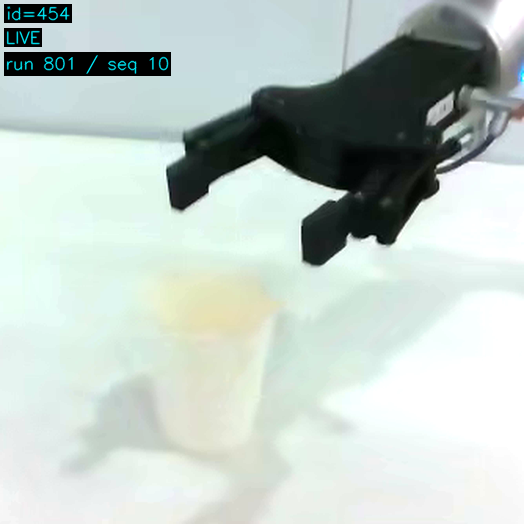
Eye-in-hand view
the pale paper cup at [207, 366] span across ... 0.055m.
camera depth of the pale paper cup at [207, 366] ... 0.461m.
